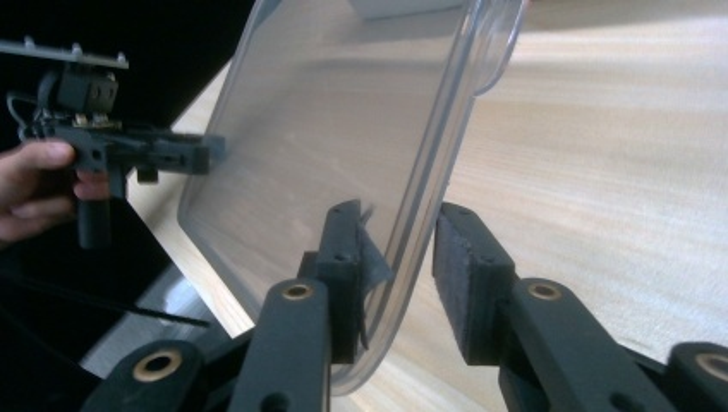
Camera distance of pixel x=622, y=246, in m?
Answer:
0.135 m
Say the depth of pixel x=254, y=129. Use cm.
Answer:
27.3 cm
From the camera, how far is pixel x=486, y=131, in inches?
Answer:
7.9 in
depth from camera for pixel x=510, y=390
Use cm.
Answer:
6.6 cm
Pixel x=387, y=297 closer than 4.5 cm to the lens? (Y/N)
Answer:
N
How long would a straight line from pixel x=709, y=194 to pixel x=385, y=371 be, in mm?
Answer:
137 mm
